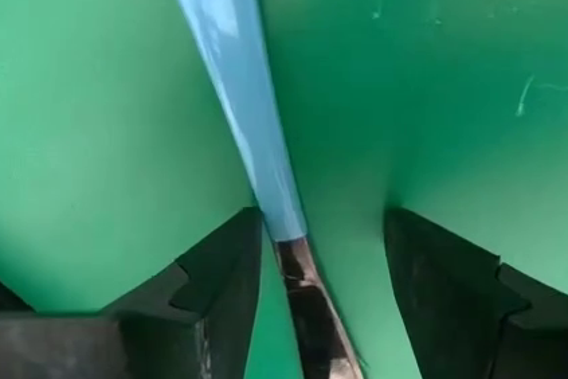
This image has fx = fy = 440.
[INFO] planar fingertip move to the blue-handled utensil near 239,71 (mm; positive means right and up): [-21, 40]
